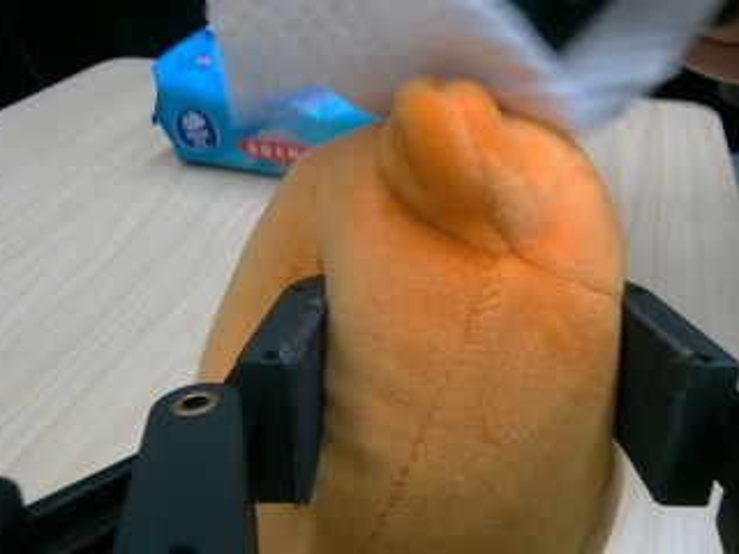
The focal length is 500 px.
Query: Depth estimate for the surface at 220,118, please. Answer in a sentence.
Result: The surface at 220,118 lies at roughly 32.8 cm from the camera.
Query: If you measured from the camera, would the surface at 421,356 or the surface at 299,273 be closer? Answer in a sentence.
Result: Of the surface at 421,356 and the surface at 299,273, the shallower in depth is the surface at 421,356.
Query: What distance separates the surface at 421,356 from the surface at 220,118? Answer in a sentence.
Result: Going straight from the surface at 421,356 to the surface at 220,118 covers 29.4 cm.
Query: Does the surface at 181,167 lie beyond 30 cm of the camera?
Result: yep
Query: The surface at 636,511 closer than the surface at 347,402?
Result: nope
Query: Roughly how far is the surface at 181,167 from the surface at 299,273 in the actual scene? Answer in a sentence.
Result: The segment joining the surface at 181,167 and the surface at 299,273 has a length of 30.7 cm.
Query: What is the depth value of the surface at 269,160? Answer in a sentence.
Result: The surface at 269,160 has a depth from the camera of 33.4 cm.
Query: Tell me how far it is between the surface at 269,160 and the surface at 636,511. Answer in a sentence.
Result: The distance separating the surface at 269,160 and the surface at 636,511 is roughly 27.9 cm.
